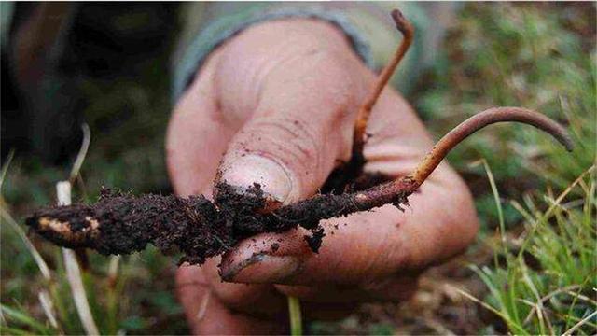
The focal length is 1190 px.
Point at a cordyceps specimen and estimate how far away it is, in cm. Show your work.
Location: (251, 204)
Opposite edges: (53, 242), (561, 126)
Size in pixels = sqrt((561 - 53)**2 + (242 - 126)**2) = 521 px
Physical size ~ 11.0 cm
Distance from the camera = focal length * physical size / size in pixels = 1190 * 11.0 / 521 = 25.1 cm
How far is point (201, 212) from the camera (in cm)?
25.2
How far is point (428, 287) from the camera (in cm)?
36.7
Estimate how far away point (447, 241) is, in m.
0.319
